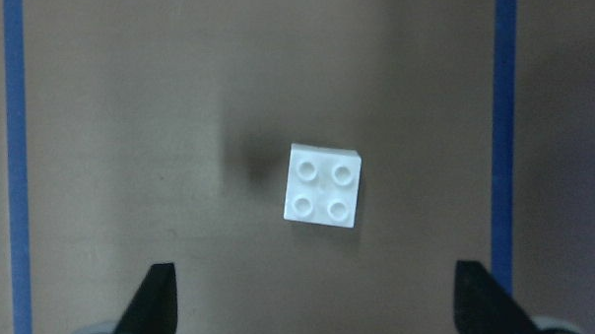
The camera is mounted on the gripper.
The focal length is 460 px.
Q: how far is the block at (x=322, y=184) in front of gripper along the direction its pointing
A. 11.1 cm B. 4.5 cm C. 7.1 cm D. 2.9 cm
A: B. 4.5 cm
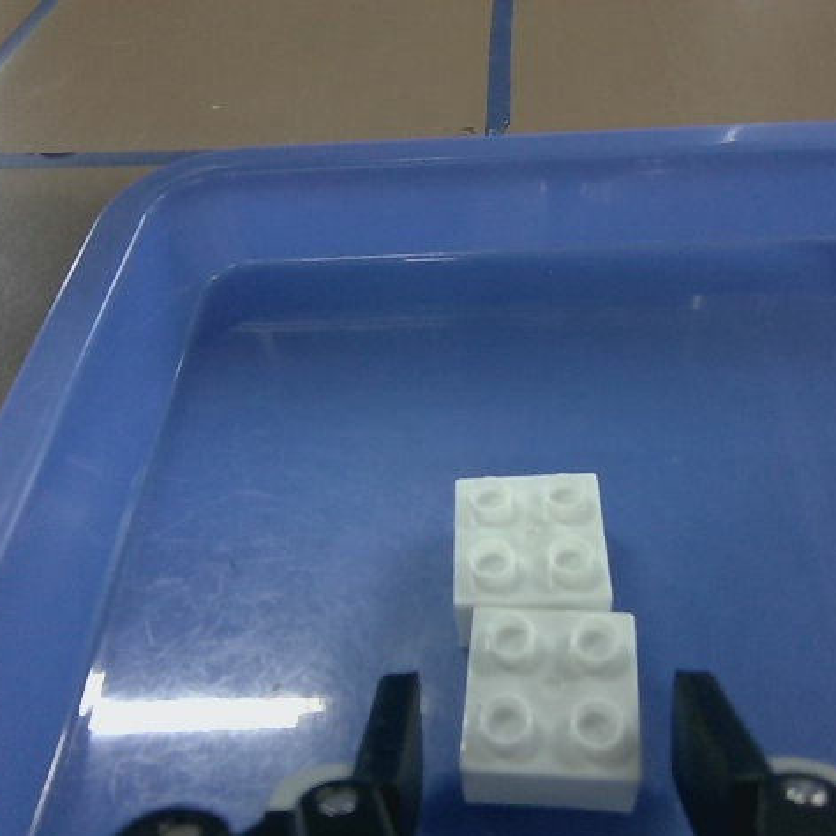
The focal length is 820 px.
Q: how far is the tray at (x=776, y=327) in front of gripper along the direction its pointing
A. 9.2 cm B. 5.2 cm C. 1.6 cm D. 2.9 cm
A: A. 9.2 cm
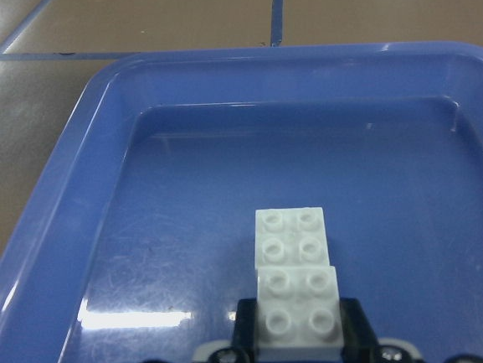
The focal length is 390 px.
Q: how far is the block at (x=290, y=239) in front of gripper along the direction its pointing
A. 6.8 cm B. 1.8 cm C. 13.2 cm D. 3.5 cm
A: B. 1.8 cm
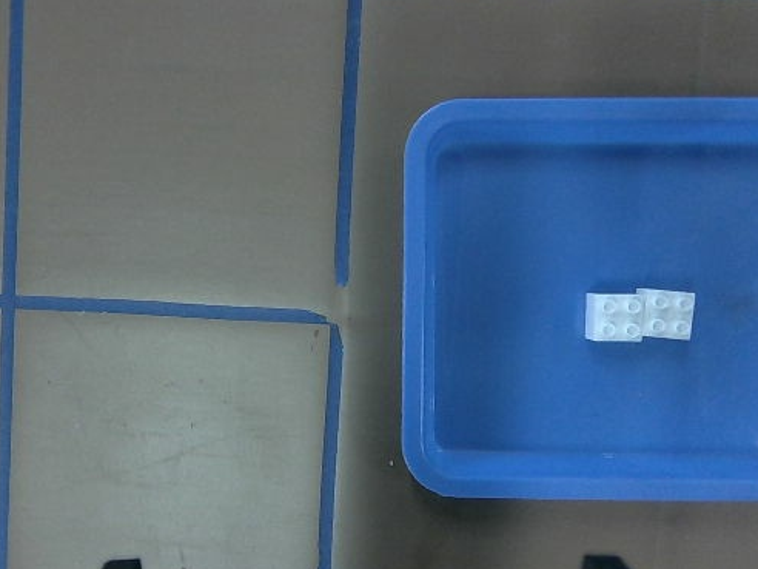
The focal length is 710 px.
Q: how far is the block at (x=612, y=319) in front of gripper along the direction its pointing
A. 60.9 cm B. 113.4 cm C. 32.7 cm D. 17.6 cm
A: C. 32.7 cm
